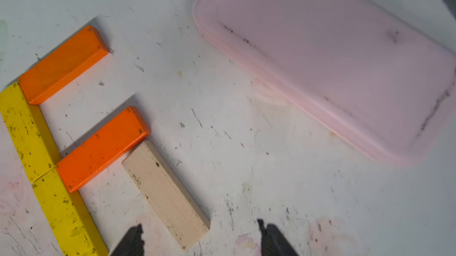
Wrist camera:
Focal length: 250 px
[request] Looking at the image, is the tan block at <164, 194> situated on the gripper's left or right?
[reply] left
[request] Along the gripper's forward direction, how far do the fingertips have left to the tan block at <164, 194>, in cm? Digits only.
[reply] 9.0
[request] how much do we translate the arm in the plane normal to the approach direction to target the pink rounded case at <331, 47>
In cm, please.
[reply] right by 9.9 and up by 3.7
[request] Along the direction of approach, how far does the pink rounded case at <331, 47> lie ahead of the tips, in cm? Digits only.
[reply] 11.5
